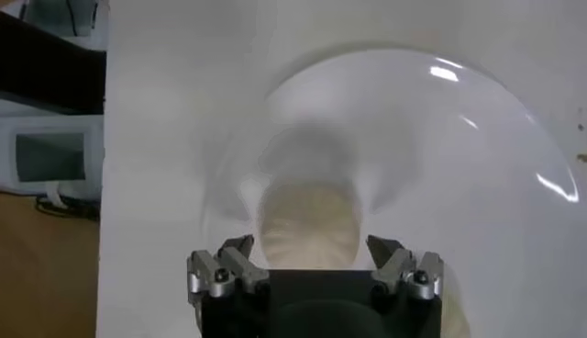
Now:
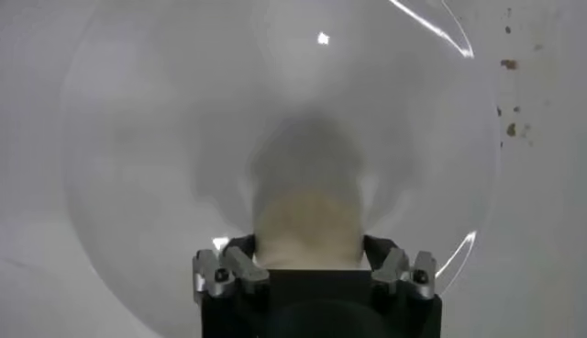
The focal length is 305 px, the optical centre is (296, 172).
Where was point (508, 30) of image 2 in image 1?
[581, 128]
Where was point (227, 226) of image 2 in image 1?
hidden
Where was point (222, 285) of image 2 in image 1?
on the gripper
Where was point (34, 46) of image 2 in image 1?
[178, 146]
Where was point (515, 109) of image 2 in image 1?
out of view
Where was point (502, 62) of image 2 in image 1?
[578, 156]
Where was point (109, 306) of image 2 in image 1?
out of view
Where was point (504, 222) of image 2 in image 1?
out of view
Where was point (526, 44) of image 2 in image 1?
out of view
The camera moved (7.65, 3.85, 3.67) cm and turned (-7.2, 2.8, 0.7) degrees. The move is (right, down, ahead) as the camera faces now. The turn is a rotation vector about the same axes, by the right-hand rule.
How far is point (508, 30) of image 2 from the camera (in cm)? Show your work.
Same point in image 1: (581, 128)
Lens distortion: small
With the camera's turn undone = (581, 128) rotated by (7.2, -2.8, -0.7) degrees = (560, 87)
Parallax in y = 87 - 30 = 57 px
Pixels from centre = 87 - 172 = -85 px
Depth = (focal length × move down - pixels from centre × move ahead) / parallax = (305 × 3.85 - (-85) × 3.67) / 57 = (1174.25 - (-311.95)) / 57 = 1486.2 / 57 = 26.1 cm
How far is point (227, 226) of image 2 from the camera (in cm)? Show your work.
Same point in image 1: hidden, so can't triangulate
Estimated depth ≈ 25.4 cm
